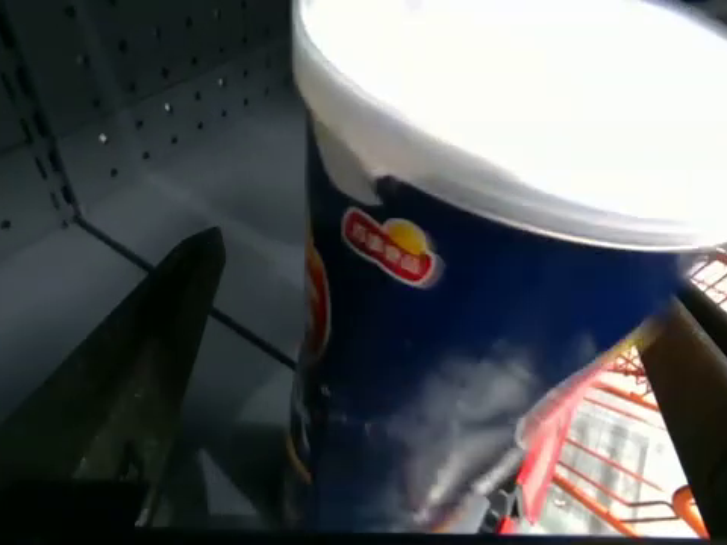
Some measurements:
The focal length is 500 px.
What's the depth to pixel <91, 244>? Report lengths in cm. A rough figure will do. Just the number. 28
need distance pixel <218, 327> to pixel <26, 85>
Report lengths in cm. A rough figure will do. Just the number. 15
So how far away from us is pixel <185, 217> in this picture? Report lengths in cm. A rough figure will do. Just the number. 31
